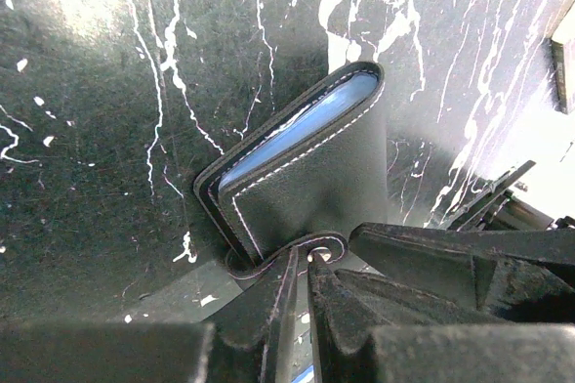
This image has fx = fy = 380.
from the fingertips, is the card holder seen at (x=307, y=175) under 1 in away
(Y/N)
N
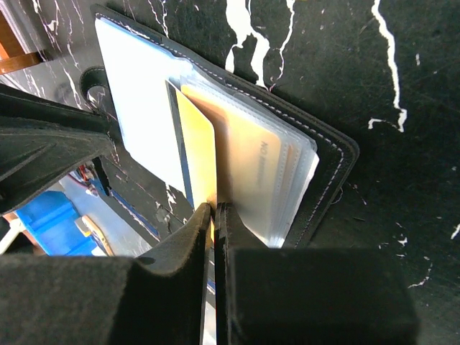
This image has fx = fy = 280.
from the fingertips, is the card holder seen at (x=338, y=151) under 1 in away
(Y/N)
N
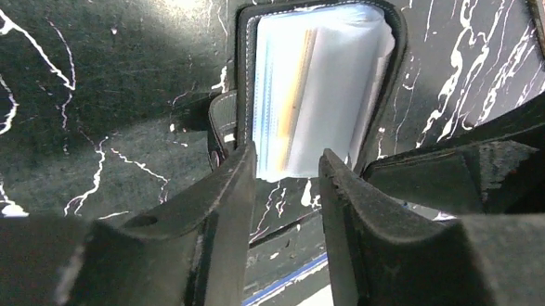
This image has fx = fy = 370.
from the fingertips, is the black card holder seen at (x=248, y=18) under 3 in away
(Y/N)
Y
